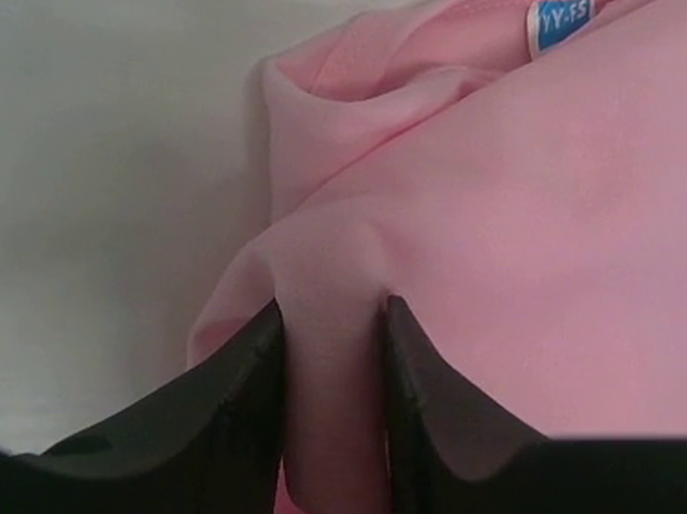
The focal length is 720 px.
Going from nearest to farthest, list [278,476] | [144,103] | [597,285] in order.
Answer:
[278,476]
[144,103]
[597,285]

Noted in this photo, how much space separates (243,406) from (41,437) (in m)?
0.10

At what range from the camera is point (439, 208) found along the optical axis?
157 millimetres

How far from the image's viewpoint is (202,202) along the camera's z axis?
173mm

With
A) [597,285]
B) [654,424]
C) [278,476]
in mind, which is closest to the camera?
[278,476]

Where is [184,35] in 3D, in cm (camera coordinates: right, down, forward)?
(-3.6, -5.0, 16.2)

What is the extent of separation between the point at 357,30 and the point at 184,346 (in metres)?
0.09

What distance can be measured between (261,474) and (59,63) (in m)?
0.10

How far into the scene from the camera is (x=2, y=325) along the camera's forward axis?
159 millimetres

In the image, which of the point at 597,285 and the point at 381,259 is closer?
the point at 381,259

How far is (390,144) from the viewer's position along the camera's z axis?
16.2cm

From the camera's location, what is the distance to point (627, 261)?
7.50 inches

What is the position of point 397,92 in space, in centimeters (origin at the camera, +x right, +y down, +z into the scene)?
(1.3, -3.8, 16.6)

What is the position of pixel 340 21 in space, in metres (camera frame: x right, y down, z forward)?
(-0.001, -0.059, 0.178)

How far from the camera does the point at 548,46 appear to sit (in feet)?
0.64

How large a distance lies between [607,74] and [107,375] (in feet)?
0.47

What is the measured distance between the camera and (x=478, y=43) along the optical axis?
0.617 feet

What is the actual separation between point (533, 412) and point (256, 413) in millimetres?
101

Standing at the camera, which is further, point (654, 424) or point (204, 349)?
point (654, 424)

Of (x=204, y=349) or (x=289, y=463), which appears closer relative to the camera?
(x=289, y=463)

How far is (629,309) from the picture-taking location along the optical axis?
19.5cm

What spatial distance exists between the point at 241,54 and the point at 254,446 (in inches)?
3.93

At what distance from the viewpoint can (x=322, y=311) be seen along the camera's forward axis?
0.14 meters
